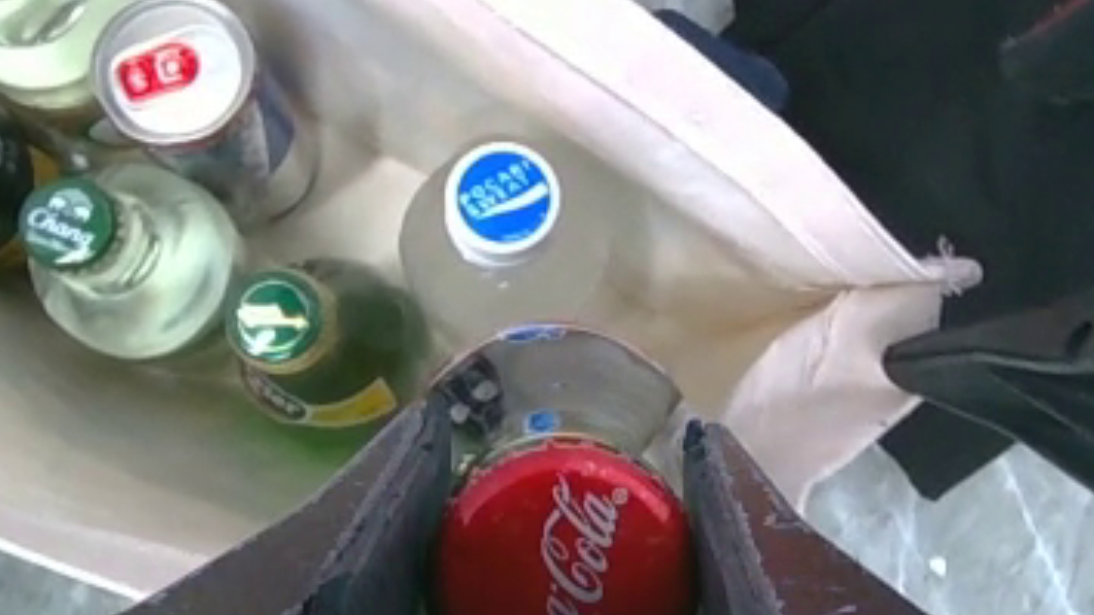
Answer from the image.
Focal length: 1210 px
> If a wiper moved leftward across the whole photo, which would it pass later, the Chang bottle at (137, 258) or the Coca-Cola bottle at (560, 585)?
(A) the Chang bottle
(B) the Coca-Cola bottle
(A)
> Which of the Coca-Cola bottle at (560, 585) or the Chang bottle at (137, 258) survives longer if the picture is cropped upward from its bottom?
(A) the Coca-Cola bottle
(B) the Chang bottle
(B)
> Seen by the camera, which item is not farther right, the Chang bottle at (137, 258) or the Coca-Cola bottle at (560, 585)?
(A) the Chang bottle
(B) the Coca-Cola bottle
(A)
> Trimming the image from the bottom edge upward, which of the Coca-Cola bottle at (560, 585) or the Chang bottle at (137, 258) stays visible longer?
(A) the Chang bottle
(B) the Coca-Cola bottle
(A)
